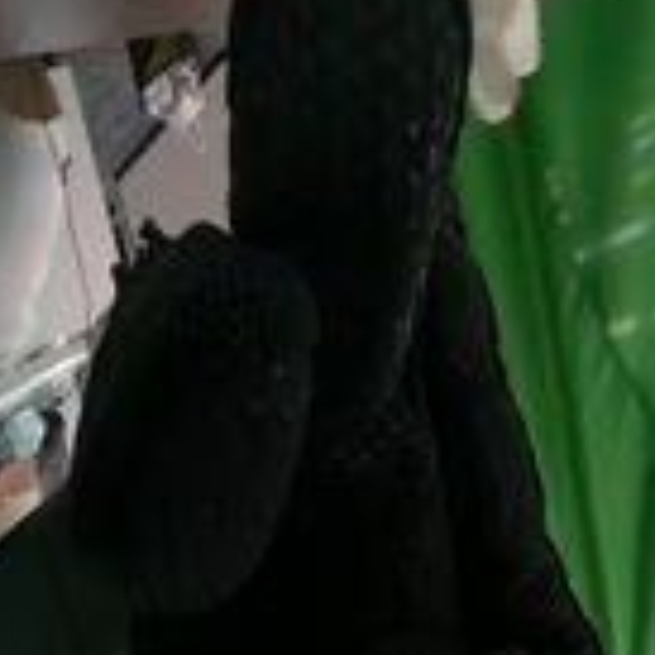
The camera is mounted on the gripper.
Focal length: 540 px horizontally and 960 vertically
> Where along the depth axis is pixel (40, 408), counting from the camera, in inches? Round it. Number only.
29
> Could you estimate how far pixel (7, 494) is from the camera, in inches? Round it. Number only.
29
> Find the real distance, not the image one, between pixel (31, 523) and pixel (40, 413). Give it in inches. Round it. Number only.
3
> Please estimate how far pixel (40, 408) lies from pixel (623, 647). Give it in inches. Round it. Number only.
50
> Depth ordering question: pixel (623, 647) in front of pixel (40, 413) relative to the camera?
no
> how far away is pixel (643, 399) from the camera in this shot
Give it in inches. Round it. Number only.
46
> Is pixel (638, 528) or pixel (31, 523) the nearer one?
pixel (31, 523)
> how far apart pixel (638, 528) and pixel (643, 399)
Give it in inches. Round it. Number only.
7
